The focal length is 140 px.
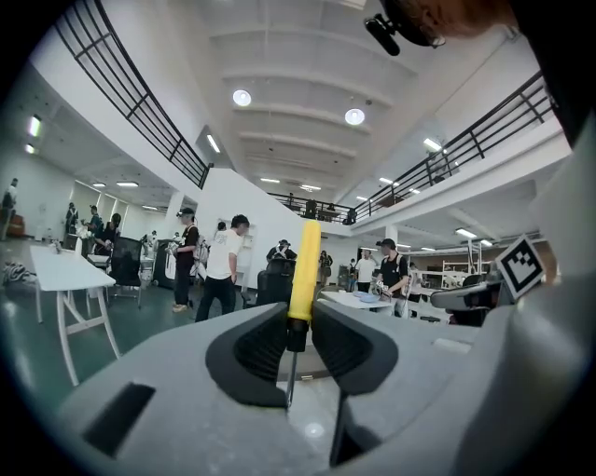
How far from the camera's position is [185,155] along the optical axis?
9.614 ft

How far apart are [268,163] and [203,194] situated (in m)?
4.62

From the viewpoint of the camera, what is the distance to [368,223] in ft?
15.35

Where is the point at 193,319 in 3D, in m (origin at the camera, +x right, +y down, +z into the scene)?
(-1.591, 1.250, 1.697)

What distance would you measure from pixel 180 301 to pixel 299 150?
7.12 m

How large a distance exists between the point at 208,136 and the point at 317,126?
4470mm

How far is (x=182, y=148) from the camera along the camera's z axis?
252.3 cm

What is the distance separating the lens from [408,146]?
3.97 meters

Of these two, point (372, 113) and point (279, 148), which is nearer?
point (372, 113)

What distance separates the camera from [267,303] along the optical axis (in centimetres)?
142.4

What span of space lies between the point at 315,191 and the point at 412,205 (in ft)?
23.31

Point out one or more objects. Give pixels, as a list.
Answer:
- screwdriver [305, 270]

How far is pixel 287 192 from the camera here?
879.1 cm

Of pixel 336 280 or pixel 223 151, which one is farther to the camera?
pixel 336 280

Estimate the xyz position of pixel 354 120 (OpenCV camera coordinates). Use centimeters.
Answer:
(156.4, -323.0, 301.8)

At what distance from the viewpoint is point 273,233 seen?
3.95 meters

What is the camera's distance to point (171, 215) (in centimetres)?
281.6

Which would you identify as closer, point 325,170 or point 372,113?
point 372,113
